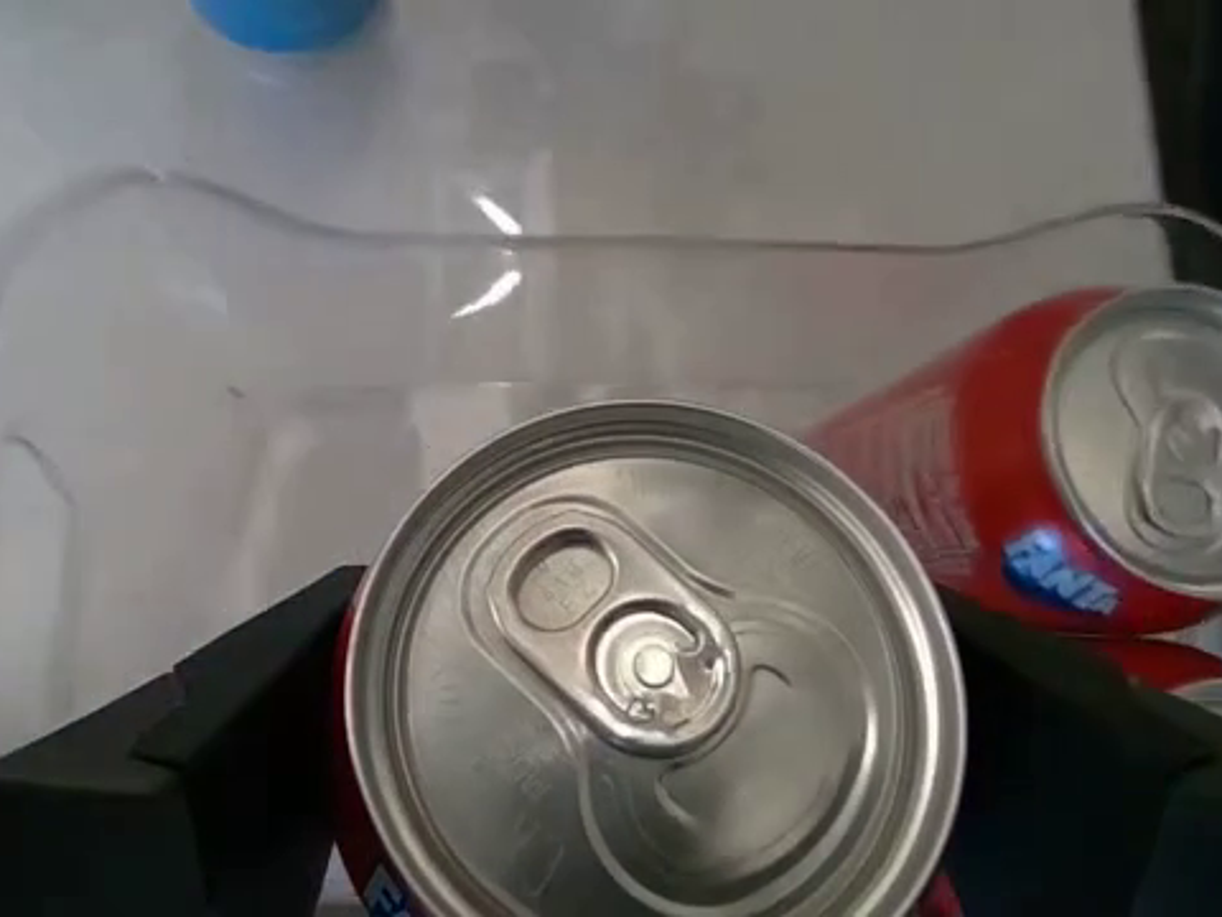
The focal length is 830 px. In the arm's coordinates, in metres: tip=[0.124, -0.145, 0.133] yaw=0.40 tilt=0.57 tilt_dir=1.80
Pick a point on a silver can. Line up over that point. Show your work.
Silver can: pixel (658, 696)
Going straight down, the gripper lands at: (634, 609)
Gap right in the picture ≈ -0.004 m
Gap up in the picture ≈ -0.009 m
Picture right, in the arm's axes = (cos(yaw), sin(yaw)) = (cos(0.40), sin(0.40)) = (0.921, 0.389)
Picture up, in the arm's axes = (-sin(yaw), cos(yaw)) = (-0.389, 0.921)
Move = gap right × picture right + gap up × picture up = -0.004 × (0.921, 0.389) + (-0.009) × (-0.389, 0.921) = (0.000, -0.010) m
New position = tip + move = (0.124, -0.145) + (0.000, -0.010) = (0.124, -0.155) m
Length of the move = √(0.000² + (-0.010)²) = 0.010 m
Already lined up (within 0.02 m)? 0.010 < 0.02, so yes
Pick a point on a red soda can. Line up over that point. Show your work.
Red soda can: pixel (1103, 462)
Going straight down, the gripper lands at: (634, 609)
Gap right in the picture ≈ 0.089 m
Gap up in the picture ≈ 0.025 m
Picture right, in the arm's axes = (cos(yaw), sin(yaw)) = (cos(0.40), sin(0.40)) = (0.921, 0.389)
Picture up, in the arm's axes = (-sin(yaw), cos(yaw)) = (-0.389, 0.921)
Move = gap right × picture right + gap up × picture up = 0.089 × (0.921, 0.389) + 0.025 × (-0.389, 0.921) = (0.072, 0.058) m
New position = tip + move = (0.124, -0.145) + (0.072, 0.058) = (0.196, -0.087) m
Length of the move = √(0.072² + 0.058²) = 0.092 m
Already lined up (within 0.02 m)? 0.092 ≥ 0.02, so no
